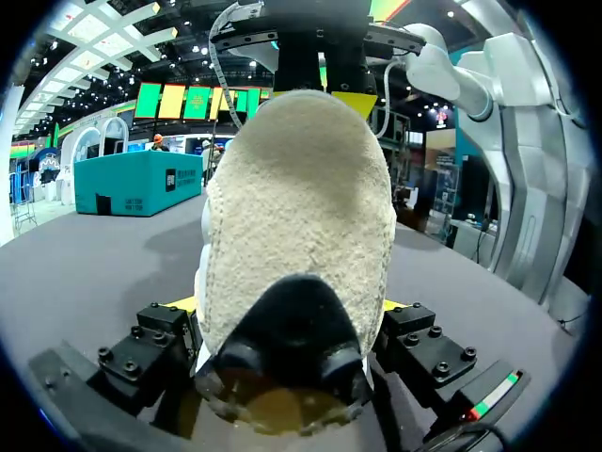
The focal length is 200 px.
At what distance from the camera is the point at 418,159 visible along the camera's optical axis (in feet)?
9.05

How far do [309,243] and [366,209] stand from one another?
2.2 centimetres

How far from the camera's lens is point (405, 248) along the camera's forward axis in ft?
1.00

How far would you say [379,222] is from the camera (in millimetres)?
62

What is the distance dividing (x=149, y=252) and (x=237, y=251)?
0.21 metres

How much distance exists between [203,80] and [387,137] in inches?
204.24

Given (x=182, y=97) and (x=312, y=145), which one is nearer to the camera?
(x=312, y=145)

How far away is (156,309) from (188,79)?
6.51 metres

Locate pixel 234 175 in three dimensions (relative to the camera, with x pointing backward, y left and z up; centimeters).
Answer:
(-6.0, 1.9, 1.6)

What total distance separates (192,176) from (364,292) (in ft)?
2.09

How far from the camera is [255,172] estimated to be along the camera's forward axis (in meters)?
0.06

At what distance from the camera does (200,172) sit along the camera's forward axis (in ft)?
2.10

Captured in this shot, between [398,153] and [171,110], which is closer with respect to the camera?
[398,153]

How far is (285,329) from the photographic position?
4.9cm

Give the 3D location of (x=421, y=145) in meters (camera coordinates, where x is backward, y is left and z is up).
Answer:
(-2.787, -2.236, 1.411)

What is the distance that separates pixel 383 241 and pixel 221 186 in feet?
0.18

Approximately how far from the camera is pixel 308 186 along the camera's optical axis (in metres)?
0.06

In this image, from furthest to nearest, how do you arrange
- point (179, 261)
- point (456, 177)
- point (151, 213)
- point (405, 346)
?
point (456, 177) > point (151, 213) > point (179, 261) > point (405, 346)

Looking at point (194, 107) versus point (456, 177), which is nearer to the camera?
point (456, 177)

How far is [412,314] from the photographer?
6.7cm

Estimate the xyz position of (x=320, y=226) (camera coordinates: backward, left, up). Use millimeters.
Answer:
(-58, -7, 0)

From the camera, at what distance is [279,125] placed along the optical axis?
0.199ft

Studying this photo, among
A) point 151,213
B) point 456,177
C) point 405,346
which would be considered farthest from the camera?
point 456,177
